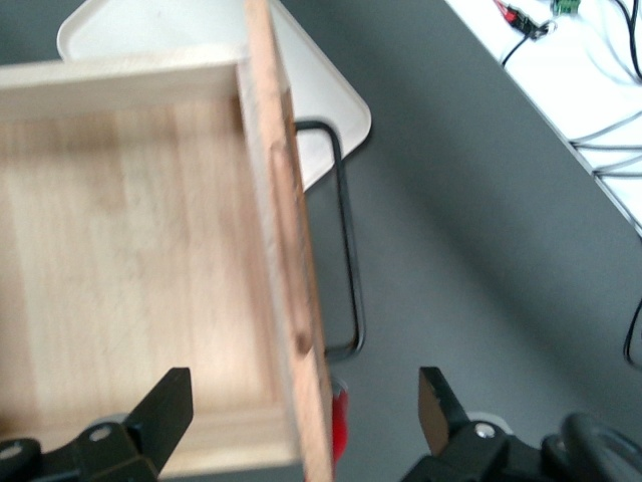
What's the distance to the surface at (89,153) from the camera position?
30.1cm
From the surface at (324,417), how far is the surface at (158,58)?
24.3cm
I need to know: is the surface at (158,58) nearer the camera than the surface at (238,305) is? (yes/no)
Yes
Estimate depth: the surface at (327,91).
51.4cm
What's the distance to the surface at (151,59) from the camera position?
22.9cm
